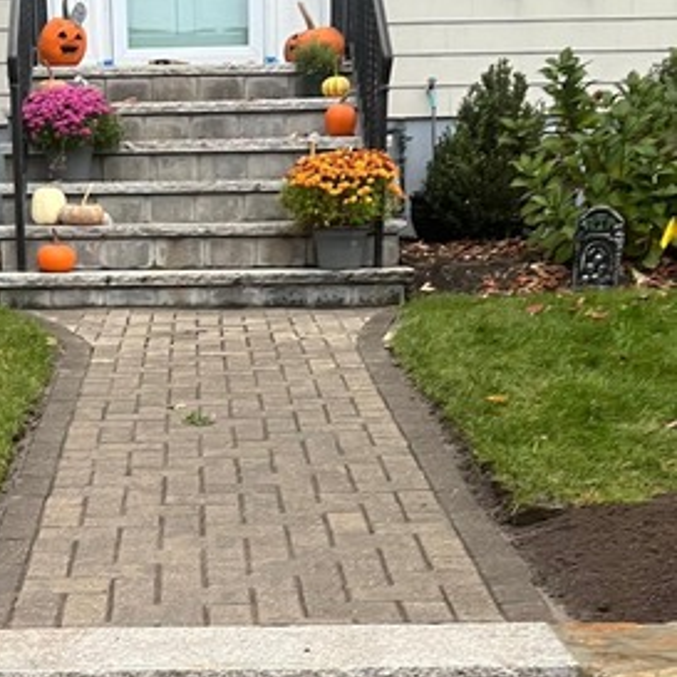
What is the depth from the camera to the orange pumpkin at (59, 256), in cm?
821.9
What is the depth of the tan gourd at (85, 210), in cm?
850.0
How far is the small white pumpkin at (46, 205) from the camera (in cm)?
849.2
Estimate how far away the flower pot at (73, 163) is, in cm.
889.8
